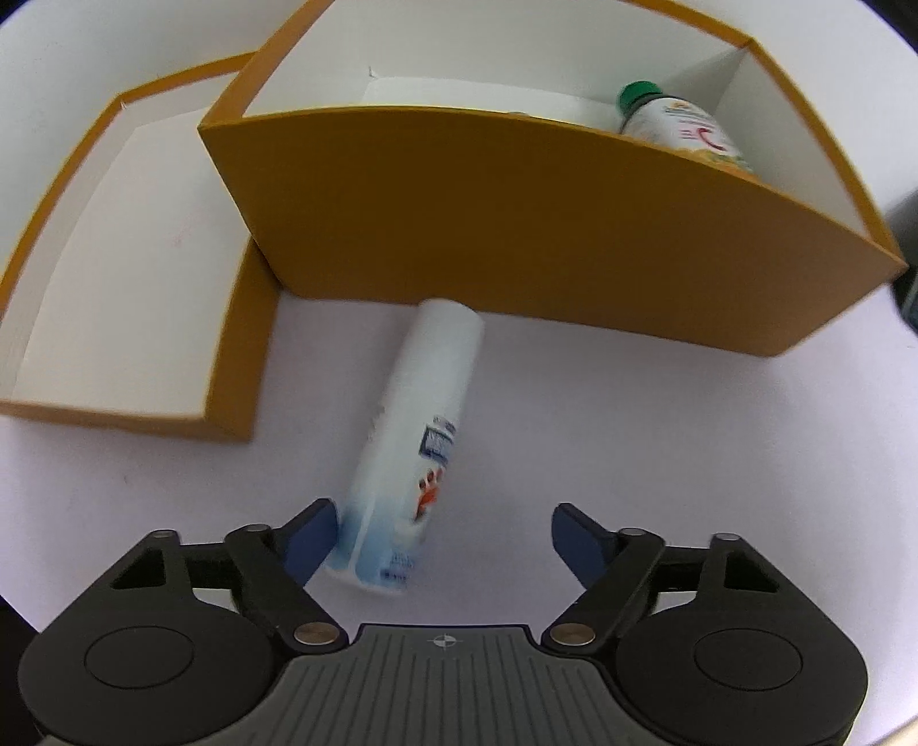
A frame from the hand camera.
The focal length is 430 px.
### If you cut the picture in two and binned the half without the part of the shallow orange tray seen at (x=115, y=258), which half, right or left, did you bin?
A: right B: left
A

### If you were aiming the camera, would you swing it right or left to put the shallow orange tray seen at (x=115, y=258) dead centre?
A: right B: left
B

